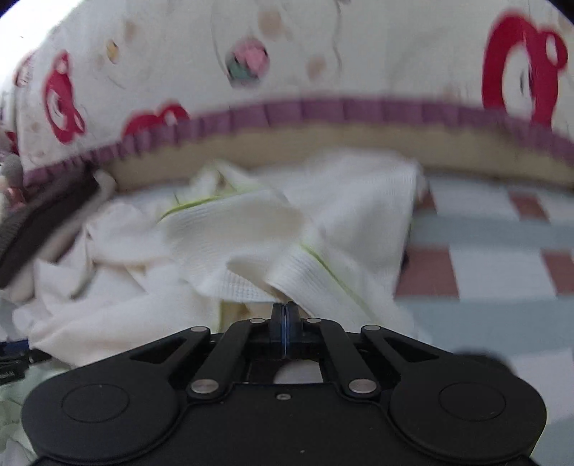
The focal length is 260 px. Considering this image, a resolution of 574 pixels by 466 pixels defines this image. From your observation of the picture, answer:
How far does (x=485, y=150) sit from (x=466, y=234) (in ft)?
0.582

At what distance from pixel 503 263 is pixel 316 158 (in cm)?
30.6

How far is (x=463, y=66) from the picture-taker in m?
0.234

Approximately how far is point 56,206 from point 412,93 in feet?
2.114

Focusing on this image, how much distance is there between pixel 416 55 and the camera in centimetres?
25.2

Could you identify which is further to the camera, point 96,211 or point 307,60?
point 96,211

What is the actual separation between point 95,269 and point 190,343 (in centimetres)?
38.3

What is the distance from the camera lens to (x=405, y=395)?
2.01 inches

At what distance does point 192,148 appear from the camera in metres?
0.448

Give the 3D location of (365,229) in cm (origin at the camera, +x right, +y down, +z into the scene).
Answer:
(7.3, -2.0, 22.9)

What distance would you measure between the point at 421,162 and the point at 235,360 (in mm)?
411

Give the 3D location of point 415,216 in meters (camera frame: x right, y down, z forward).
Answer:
(0.165, -0.044, 0.303)

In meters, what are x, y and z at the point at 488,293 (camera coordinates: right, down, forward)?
(0.200, 0.040, 0.203)

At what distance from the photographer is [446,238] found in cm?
26.6

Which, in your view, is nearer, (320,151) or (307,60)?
(307,60)

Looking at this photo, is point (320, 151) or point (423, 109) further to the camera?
point (320, 151)

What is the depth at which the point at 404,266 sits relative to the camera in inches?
9.99

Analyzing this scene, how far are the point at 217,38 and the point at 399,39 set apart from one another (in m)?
0.258

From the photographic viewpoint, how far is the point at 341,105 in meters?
0.334

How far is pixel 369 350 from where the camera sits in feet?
0.268

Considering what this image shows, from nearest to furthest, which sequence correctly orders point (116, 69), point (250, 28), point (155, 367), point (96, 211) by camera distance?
point (155, 367) → point (250, 28) → point (116, 69) → point (96, 211)

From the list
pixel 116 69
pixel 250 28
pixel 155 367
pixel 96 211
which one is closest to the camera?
pixel 155 367

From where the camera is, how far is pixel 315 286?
14.2cm
